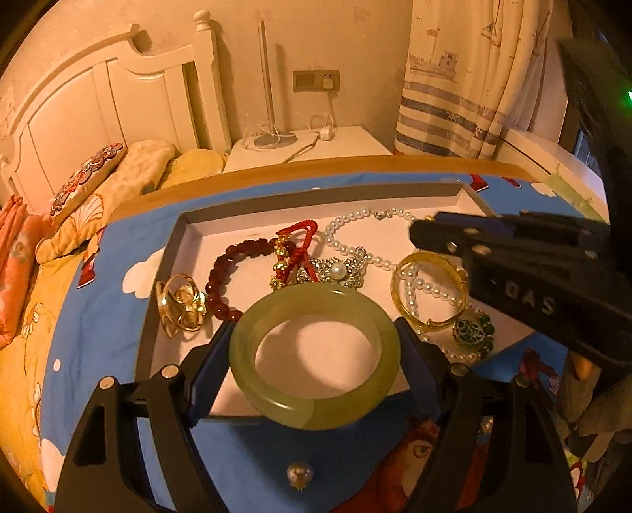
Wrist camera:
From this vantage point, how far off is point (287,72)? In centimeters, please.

69.8cm

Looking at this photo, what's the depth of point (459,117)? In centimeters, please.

54.5cm

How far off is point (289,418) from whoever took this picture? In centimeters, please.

8.0cm

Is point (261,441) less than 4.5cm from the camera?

no

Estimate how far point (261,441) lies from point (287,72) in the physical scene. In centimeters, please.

98.8cm

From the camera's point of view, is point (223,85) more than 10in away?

yes

